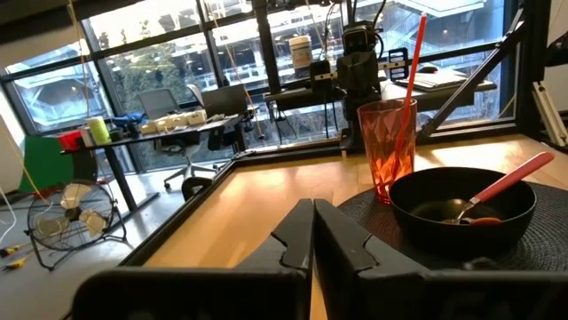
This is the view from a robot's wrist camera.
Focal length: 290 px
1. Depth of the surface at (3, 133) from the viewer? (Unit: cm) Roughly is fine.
Approx. 344 cm.
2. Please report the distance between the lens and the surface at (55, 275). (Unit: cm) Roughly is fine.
Approx. 201 cm.
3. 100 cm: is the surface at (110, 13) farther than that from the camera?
Yes.
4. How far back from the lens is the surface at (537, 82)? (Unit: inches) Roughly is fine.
Approx. 23 in.
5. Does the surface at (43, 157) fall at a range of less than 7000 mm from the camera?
Yes.
